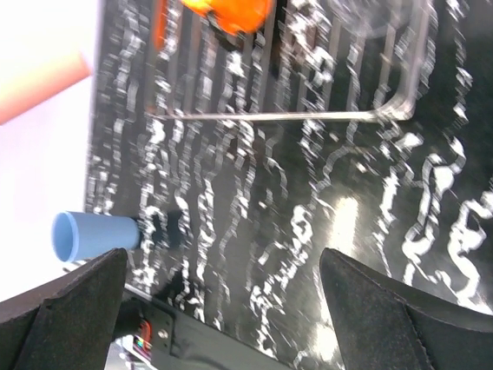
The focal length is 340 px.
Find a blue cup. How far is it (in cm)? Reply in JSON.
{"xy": [82, 234], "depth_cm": 53.5}
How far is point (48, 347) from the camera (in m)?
0.09
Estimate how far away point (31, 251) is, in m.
0.77
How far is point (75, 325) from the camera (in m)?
0.10
